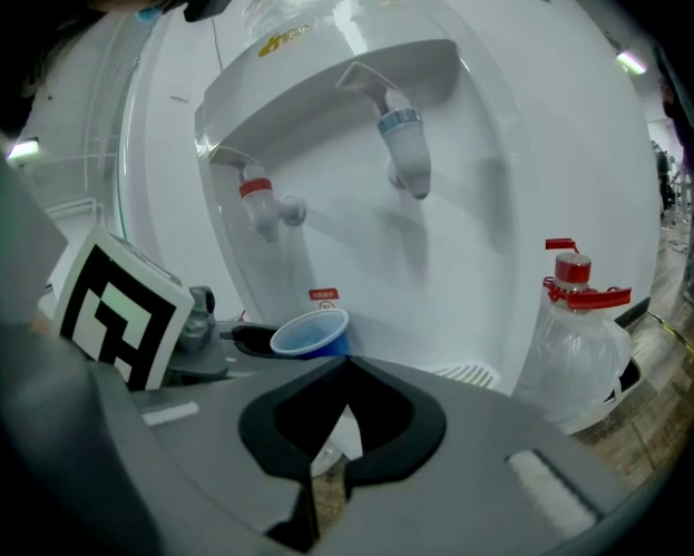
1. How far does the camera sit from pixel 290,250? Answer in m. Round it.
I'd estimate 0.17 m.
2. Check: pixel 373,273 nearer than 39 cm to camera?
Yes.
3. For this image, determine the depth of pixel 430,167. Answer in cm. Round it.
Pixel 430,167 sits about 8 cm away.
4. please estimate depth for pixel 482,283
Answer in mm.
The depth is 124 mm.
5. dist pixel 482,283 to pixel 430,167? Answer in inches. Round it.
It comes to 4 in.
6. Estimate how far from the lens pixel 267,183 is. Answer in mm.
110 mm.
